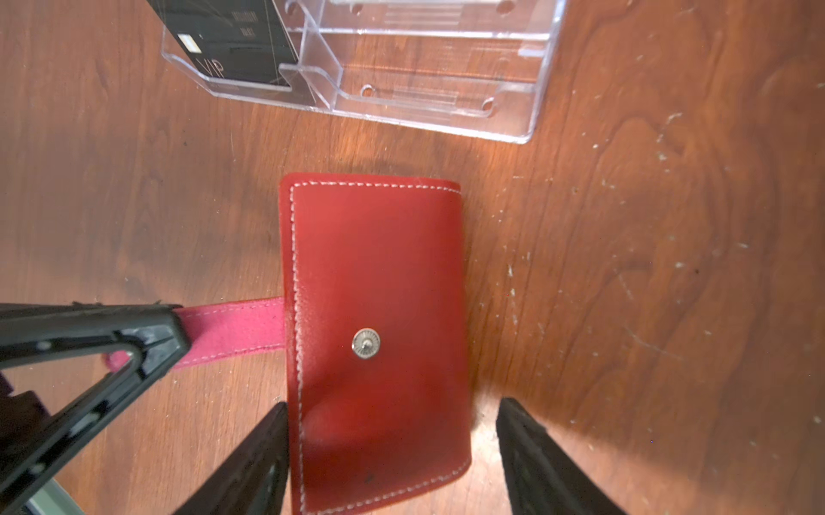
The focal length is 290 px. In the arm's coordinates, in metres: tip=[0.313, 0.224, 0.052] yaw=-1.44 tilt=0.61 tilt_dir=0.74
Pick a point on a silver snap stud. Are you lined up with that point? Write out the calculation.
Silver snap stud: at (365, 342)
Spot straight below the gripper: (392, 416)
Offset right in the image ≈ -0.007 m
Offset up in the image ≈ 0.023 m
Image right, in the arm's axes = (cos(yaw), sin(yaw)) = (cos(-1.44), sin(-1.44)) = (0.130, -0.991)
Image up, in the arm's axes = (-sin(yaw), cos(yaw)) = (0.991, 0.130)
Move = offset right · image right + offset up · image up = -0.007 · (0.130, -0.991) + 0.023 · (0.991, 0.130) = (0.022, 0.010) m
New position = tip + move = (0.313, 0.224) + (0.022, 0.010) = (0.335, 0.234) m
Distance to move = √(0.022² + 0.010²) = 0.024 m
Lined up (within 0.02 m)? 0.024 ≥ 0.02, so no
